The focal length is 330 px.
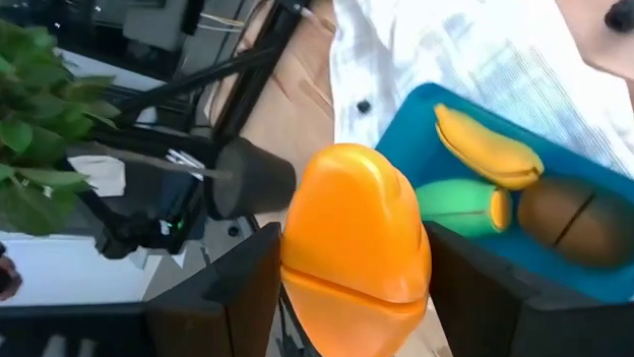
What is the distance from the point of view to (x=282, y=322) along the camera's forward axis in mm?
443

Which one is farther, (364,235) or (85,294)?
(85,294)

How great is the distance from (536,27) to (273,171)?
330mm

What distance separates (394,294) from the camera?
8.1cm

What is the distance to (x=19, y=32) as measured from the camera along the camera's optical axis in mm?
242

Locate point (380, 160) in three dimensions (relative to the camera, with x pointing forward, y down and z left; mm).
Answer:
(83, -5, -16)

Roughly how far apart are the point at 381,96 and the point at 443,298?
328 millimetres

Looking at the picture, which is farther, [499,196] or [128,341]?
[499,196]

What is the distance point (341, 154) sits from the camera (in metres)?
0.083

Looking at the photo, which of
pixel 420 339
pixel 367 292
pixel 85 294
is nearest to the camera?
pixel 367 292

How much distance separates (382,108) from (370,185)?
12.61 inches

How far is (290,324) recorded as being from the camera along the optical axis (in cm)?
44.2

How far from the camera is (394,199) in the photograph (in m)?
0.080

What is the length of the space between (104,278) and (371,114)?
3316 millimetres

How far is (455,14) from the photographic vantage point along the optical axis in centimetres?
30.8

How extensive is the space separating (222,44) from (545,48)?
281.5 centimetres

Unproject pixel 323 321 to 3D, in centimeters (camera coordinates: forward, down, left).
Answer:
(9.6, 4.2, -0.2)

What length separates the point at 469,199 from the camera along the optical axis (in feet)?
0.796

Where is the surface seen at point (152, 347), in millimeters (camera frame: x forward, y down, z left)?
(39, 20, 20)

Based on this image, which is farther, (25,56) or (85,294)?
(85,294)

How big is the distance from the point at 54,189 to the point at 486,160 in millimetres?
335

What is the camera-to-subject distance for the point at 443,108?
0.881 ft

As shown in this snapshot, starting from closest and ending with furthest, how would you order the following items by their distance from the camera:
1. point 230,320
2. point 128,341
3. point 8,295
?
point 128,341
point 230,320
point 8,295
